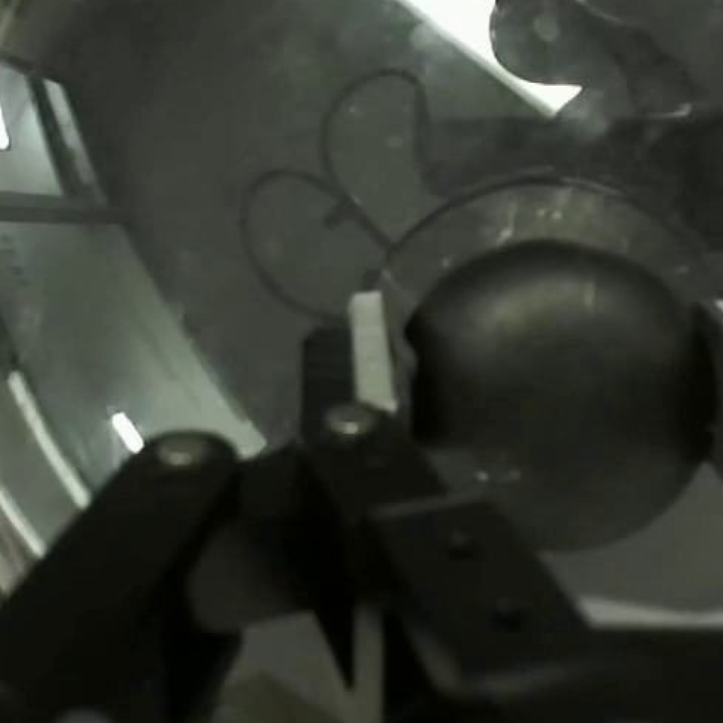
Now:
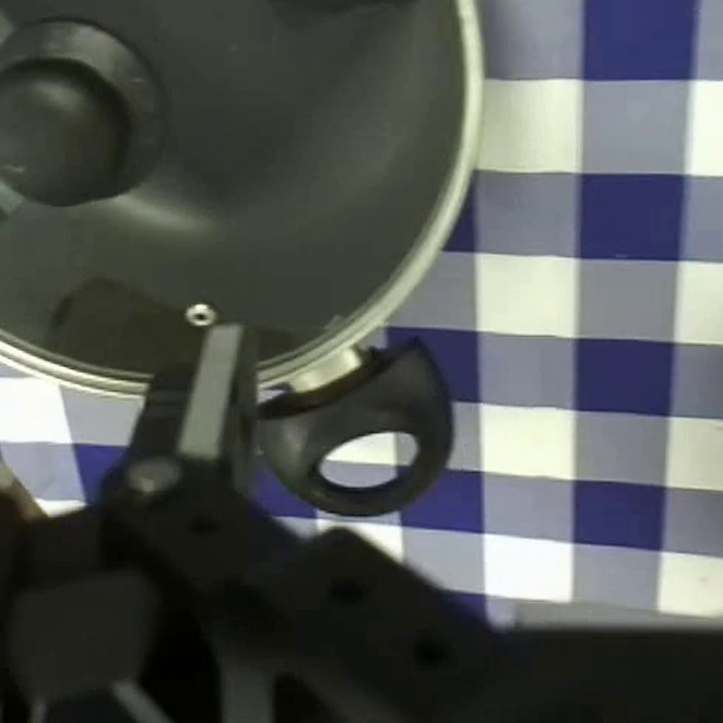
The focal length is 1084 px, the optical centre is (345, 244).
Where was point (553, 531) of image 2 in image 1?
out of view
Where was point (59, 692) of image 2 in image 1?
on the gripper
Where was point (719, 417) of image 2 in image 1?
out of view
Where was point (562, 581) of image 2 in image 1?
out of view
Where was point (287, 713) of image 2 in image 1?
on the gripper
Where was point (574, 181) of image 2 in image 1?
out of view
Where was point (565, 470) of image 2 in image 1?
out of view
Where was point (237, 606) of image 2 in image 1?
on the gripper
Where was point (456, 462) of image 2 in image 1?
out of view
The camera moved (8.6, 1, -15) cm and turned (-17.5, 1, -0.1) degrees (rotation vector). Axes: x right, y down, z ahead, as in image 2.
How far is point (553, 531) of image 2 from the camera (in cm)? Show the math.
Same point in image 1: out of view, so can't triangulate
Depth ≈ 55.1 cm
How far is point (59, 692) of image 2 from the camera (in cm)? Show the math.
Same point in image 1: it moves with the camera, so can't triangulate
Depth ≈ 10.7 cm
